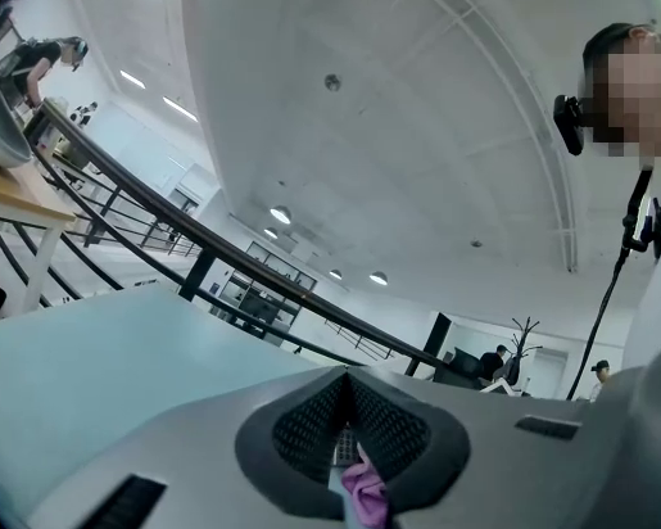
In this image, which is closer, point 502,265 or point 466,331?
point 502,265

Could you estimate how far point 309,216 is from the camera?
5.554m

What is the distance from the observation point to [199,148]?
13.698 feet

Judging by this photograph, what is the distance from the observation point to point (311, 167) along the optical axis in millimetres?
3866

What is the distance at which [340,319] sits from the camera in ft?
3.207

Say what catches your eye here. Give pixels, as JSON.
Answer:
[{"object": "distant cloth", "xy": [366, 493]}]

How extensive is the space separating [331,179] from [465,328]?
5524 millimetres

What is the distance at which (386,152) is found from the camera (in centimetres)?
277.4

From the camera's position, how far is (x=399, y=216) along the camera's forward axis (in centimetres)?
382.6

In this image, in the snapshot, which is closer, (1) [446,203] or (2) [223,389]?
(2) [223,389]

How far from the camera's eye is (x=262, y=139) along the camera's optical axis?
11.583 feet

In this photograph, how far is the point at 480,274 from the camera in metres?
3.699

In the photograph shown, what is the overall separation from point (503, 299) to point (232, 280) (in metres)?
8.666

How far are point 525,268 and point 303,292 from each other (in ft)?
15.315

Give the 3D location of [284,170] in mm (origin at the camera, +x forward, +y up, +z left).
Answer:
(4267, 2201, 1108)

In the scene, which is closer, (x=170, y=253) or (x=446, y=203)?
(x=446, y=203)

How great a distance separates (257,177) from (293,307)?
5603 millimetres

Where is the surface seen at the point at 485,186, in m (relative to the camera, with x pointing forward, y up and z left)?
(2.277, 1.196, -2.315)
